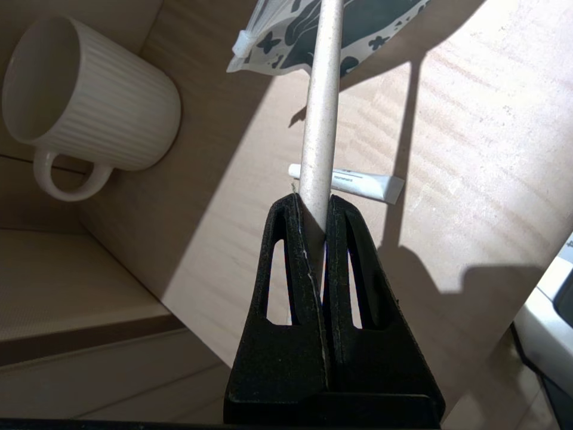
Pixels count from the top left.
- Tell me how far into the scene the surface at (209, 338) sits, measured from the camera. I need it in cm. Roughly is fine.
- Approximately 28 cm
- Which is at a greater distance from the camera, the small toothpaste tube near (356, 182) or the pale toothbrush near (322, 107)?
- The small toothpaste tube
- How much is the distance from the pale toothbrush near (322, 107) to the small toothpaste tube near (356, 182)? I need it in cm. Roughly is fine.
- Approximately 12 cm
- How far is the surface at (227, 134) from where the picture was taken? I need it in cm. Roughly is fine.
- Approximately 30 cm
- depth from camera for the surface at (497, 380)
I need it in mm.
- Approximately 855 mm
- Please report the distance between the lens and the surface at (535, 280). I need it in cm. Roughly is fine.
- Approximately 21 cm
